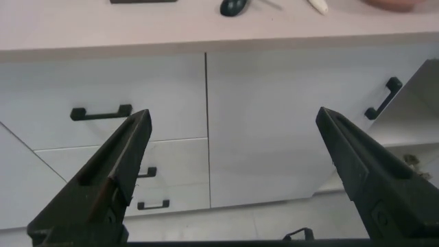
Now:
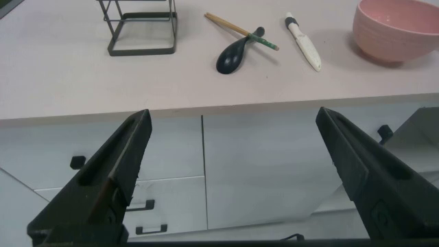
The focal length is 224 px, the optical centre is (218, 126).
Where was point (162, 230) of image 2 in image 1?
[164, 205]
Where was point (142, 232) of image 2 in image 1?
[144, 207]
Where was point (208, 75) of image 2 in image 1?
[211, 17]
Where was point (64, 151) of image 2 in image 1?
[63, 100]
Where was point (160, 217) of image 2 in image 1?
[163, 189]
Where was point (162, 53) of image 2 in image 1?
[166, 1]
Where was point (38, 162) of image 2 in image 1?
[36, 113]
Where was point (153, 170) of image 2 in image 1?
[155, 128]
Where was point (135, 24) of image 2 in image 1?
out of view
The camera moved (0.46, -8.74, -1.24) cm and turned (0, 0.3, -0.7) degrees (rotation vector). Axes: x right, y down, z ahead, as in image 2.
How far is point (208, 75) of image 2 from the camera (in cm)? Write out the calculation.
Match in image 1: (211, 17)
Lens distortion: small
Without the rotation = (211, 17) rotated by (0, -0.3, 0.7) degrees = (211, 17)
Shift in y = 17 − 75 = -58 px
Pixels from centre = 17 − 126 = -109 px
Depth = (focal length × move down − pixels from centre × move ahead) ÷ shift = (224 × (-8.74) − (-109) × (-1.24)) ÷ (-58) = (-1957.76 − 135.16) ÷ (-58) = -2092.92 ÷ (-58) = 36.1 cm
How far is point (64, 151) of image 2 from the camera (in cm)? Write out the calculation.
Match in image 1: (63, 100)
Lens distortion: small
Without the rotation = (63, 100) rotated by (0, -0.3, 0.7) degrees = (62, 98)
Shift in y = 98 − 151 = -53 px
Pixels from centre = 98 − 126 = -28 px
Depth = (focal length × move down − pixels from centre × move ahead) ÷ shift = (224 × (-8.74) − (-28) × (-1.24)) ÷ (-53) = (-1957.76 − 34.72) ÷ (-53) = -1992.48 ÷ (-53) = 37.6 cm
